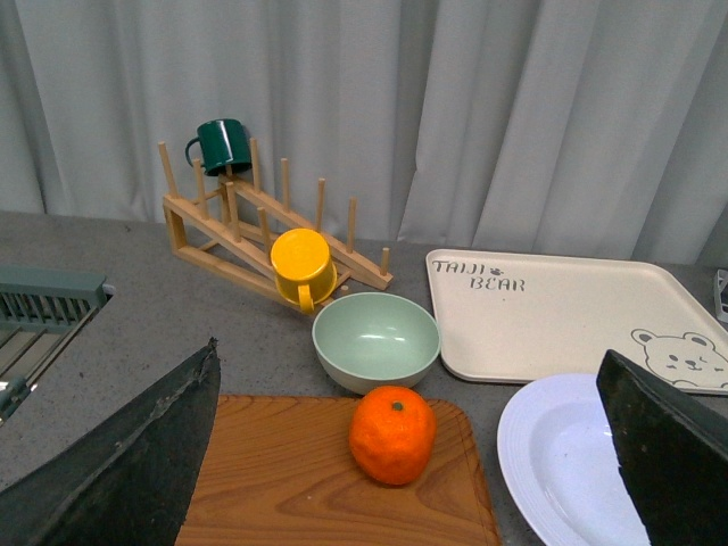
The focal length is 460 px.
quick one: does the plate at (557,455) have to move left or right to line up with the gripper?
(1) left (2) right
(1)
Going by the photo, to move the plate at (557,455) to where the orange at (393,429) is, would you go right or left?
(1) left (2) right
(1)
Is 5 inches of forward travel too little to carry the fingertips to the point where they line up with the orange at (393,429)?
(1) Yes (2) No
(1)
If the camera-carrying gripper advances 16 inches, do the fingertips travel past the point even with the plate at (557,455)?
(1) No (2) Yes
(2)
